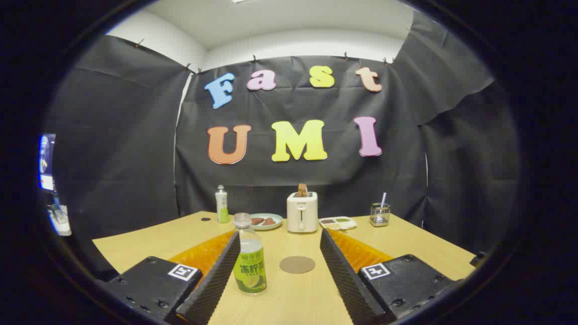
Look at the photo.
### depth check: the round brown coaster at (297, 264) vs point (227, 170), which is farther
point (227, 170)

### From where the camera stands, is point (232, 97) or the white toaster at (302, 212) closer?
white toaster at (302, 212)

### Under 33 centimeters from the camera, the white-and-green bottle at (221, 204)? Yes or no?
no

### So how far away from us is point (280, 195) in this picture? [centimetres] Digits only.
91.1

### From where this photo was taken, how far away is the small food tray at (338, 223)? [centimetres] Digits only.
63.3

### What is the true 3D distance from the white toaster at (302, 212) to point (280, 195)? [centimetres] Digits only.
32.9

